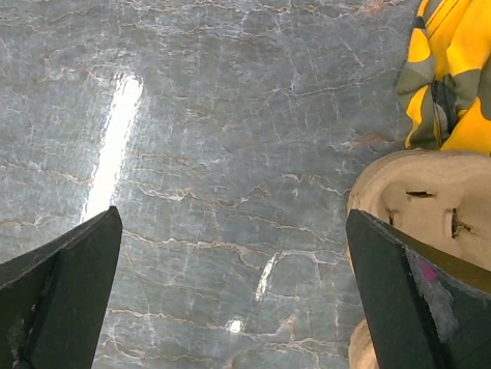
> So is the camouflage cloth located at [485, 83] left of the fingers, or right of them? Answer in a sentence.
Measured against the claw, the camouflage cloth lies right.
> if the hand moves 6 centimetres straight ahead, does it still fall short of the camouflage cloth
True or false?
True
